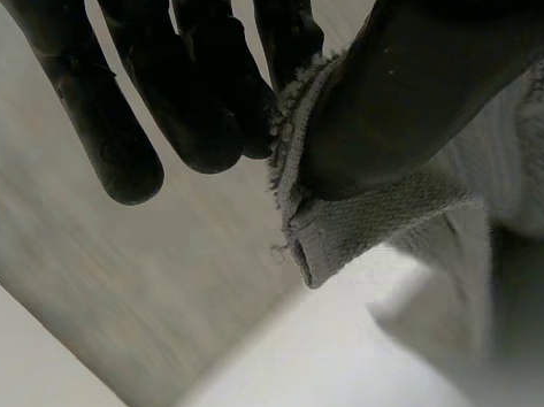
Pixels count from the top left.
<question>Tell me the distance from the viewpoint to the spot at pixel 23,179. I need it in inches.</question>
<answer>22.3</answer>
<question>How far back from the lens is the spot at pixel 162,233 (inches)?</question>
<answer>23.8</answer>
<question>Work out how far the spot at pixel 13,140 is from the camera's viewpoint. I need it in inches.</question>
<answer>22.1</answer>
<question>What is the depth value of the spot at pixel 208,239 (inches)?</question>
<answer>24.3</answer>
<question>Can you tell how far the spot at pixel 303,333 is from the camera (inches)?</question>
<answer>21.4</answer>
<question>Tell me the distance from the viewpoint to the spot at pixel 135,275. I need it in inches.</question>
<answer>23.7</answer>
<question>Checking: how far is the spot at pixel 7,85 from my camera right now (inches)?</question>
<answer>21.8</answer>
